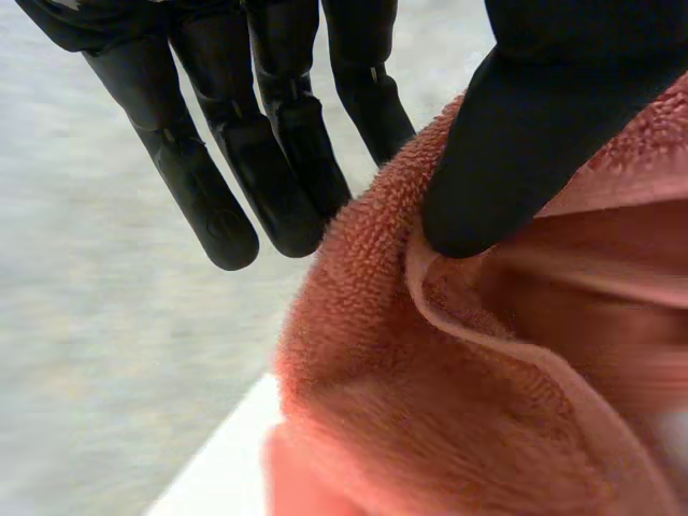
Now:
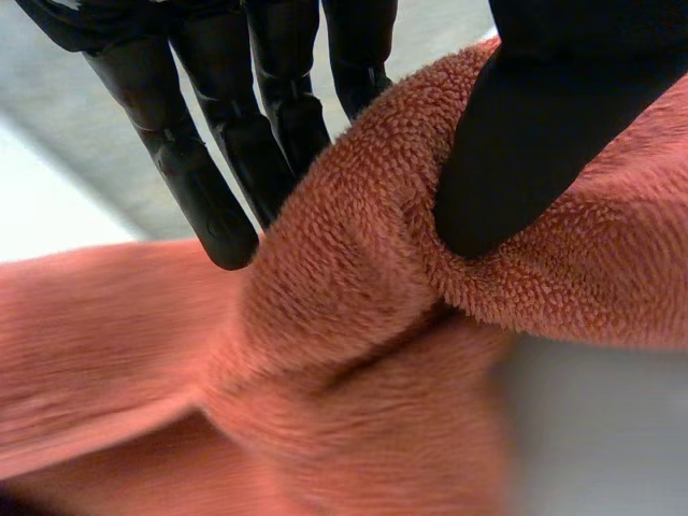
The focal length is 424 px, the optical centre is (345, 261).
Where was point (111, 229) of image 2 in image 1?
out of view
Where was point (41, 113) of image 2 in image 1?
out of view
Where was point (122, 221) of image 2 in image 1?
out of view
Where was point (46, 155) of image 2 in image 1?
out of view
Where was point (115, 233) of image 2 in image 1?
out of view
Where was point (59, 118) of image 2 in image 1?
out of view
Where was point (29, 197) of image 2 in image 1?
out of view
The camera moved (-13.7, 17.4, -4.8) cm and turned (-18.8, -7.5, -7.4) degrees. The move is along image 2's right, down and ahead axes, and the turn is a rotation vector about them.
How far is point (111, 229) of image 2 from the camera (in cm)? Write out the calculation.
In image 1: out of view, so can't triangulate
Estimated depth ≈ 46.7 cm
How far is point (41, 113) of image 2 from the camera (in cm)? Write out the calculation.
In image 1: out of view, so can't triangulate
Estimated depth ≈ 48.6 cm
